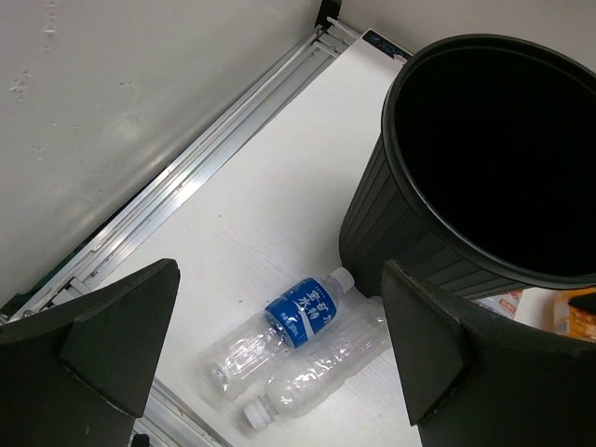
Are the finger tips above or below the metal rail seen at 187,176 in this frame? below
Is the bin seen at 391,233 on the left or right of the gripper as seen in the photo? right
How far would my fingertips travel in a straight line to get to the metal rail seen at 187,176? 44.3 cm
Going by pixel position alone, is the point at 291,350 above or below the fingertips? below
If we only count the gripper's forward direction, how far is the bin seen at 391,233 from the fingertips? 12.1 cm
